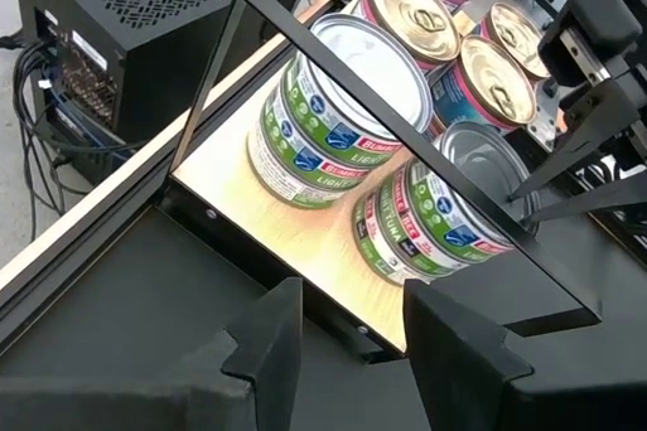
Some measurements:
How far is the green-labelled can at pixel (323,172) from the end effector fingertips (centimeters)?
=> Roughly 14.7 centimeters.
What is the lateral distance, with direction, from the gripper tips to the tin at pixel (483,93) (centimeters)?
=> 11.4 centimeters right.
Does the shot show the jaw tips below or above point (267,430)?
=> Above.
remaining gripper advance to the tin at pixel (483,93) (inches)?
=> Roughly 9.0 inches.
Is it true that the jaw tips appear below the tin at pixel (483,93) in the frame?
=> Yes.
